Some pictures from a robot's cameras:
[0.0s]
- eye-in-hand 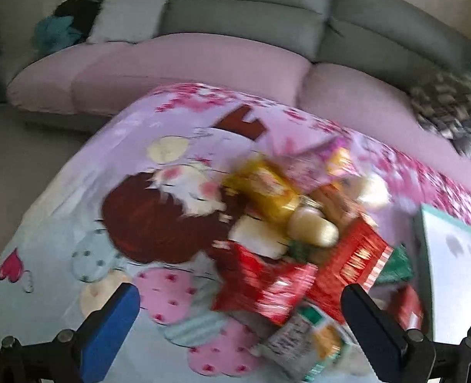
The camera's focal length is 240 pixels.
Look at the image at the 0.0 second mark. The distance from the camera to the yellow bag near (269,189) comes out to 25.3 cm.
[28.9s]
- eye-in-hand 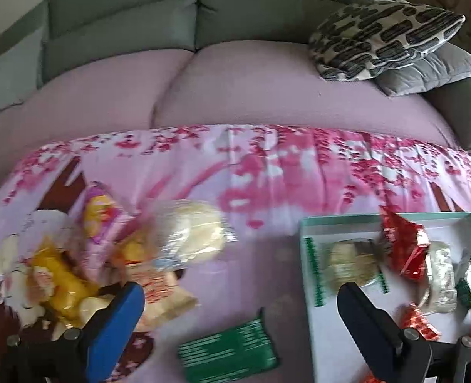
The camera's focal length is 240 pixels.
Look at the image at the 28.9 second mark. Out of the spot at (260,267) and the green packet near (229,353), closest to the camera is the green packet near (229,353).
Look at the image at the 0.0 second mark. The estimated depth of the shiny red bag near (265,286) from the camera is 17.7 cm.
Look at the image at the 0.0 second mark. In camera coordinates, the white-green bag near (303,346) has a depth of 16.1 cm.
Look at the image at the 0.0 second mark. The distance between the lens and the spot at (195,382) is 15.2 cm.
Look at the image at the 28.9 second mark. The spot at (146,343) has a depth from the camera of 16.7 cm.
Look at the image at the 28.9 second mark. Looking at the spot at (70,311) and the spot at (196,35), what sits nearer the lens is the spot at (70,311).
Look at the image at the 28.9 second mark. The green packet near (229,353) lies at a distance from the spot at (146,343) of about 8.0 cm.
